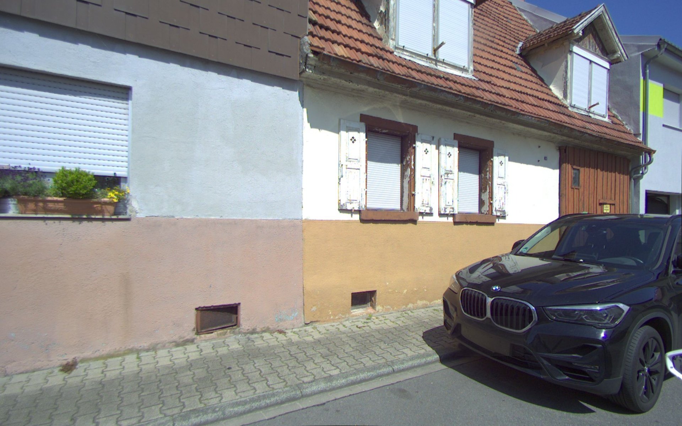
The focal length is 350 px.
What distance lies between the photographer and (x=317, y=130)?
474cm

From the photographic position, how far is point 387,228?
17.6 feet

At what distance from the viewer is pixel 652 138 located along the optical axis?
9921 millimetres

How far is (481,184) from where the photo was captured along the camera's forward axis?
669cm

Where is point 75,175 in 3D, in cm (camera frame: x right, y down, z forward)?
(-261, -37, 340)

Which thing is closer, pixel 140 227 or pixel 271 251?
pixel 140 227

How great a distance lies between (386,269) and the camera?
5336mm

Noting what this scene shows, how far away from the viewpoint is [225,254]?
4095mm

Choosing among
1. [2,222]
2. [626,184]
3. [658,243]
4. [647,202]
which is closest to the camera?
[2,222]

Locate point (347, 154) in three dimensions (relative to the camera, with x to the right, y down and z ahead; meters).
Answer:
(0.05, -0.84, 4.97)

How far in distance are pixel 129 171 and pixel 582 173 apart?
9.16 meters

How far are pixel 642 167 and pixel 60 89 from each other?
12562 millimetres

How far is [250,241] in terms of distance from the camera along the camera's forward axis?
4.27 m

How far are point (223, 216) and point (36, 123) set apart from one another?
6.28 feet

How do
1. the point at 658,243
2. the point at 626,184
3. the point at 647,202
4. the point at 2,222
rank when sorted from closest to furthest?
the point at 2,222 < the point at 658,243 < the point at 626,184 < the point at 647,202

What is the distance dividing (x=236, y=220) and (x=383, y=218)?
2.18 m

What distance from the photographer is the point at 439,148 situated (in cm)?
589

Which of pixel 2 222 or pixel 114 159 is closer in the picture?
pixel 2 222

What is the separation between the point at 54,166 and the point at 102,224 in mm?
681

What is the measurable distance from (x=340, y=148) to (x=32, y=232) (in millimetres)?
3460

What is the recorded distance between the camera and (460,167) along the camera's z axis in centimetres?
657

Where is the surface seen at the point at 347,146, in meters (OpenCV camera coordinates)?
(0.06, -0.95, 4.96)
